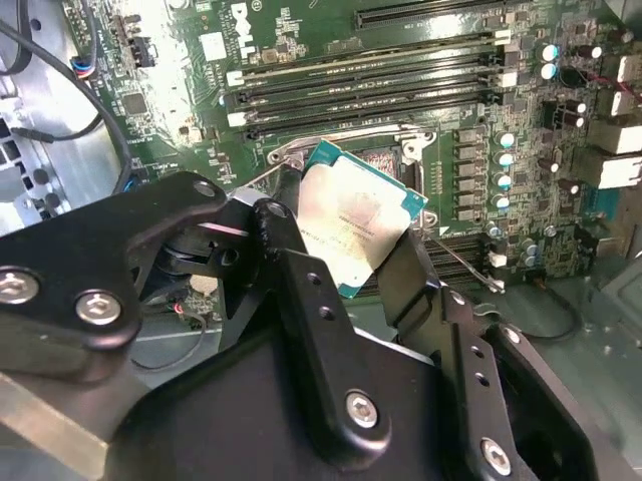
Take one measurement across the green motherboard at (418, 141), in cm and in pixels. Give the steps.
Real size ≈ 28.5 cm
Edges: (129, 141), (603, 141)
Size in the image = 603 − 129 = 474 px
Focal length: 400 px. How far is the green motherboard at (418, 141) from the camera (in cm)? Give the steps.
Depth = focal length × real size ÷ size in the image = 400 × 28.5 ÷ 474 = 24.1 cm
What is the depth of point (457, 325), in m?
0.102
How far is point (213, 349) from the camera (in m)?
0.287
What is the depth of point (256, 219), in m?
0.108
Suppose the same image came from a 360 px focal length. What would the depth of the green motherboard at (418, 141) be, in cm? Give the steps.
Depth = focal length × real size ÷ size in the image = 360 × 28.5 ÷ 474 = 21.6 cm
